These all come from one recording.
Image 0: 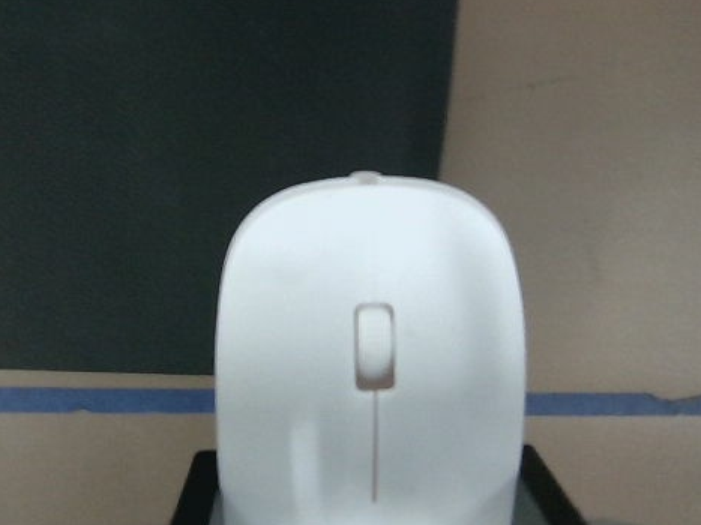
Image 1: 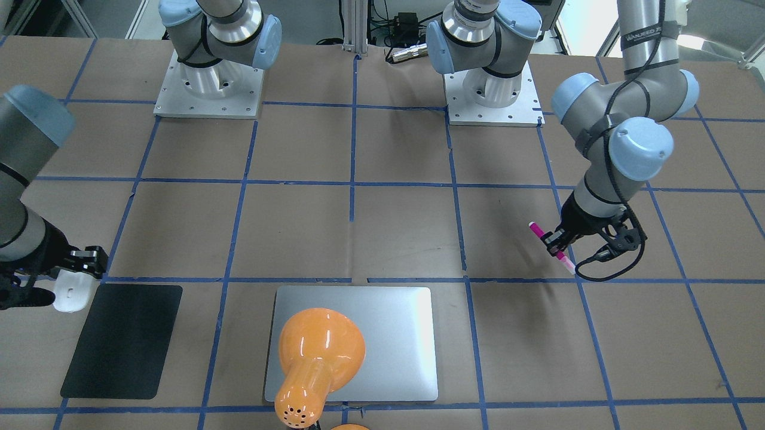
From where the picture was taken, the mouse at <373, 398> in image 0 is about 16.0 centimetres away.
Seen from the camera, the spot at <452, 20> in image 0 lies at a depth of 22.8 centimetres.
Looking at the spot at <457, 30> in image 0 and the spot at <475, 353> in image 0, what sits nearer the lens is the spot at <475, 353> in image 0.
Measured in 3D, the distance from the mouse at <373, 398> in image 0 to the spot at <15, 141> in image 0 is 14.5 centimetres.
